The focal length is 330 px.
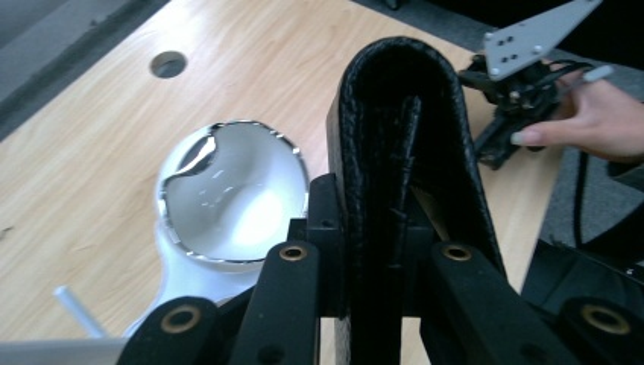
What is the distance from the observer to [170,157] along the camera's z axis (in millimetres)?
270

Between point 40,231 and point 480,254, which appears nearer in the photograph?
point 480,254

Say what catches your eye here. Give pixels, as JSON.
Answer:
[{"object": "case", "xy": [403, 130]}]

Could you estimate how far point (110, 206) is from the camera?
365 millimetres

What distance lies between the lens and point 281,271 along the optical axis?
6.8 cm

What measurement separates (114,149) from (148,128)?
0.149ft

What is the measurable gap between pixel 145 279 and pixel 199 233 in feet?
0.272

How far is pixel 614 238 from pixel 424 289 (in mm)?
540

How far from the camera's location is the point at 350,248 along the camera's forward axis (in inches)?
3.15

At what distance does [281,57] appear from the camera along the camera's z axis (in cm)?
45.9

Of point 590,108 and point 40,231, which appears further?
point 40,231

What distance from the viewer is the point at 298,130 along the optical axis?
0.412 m

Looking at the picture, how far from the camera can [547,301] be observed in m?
0.395

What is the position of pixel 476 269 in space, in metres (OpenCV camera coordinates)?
(0.031, 0.018, 0.067)

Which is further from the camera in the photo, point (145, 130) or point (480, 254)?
point (145, 130)

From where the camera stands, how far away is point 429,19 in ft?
4.363

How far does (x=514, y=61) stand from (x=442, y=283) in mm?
281

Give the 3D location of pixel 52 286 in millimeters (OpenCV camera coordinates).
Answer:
(-272, 104, 329)
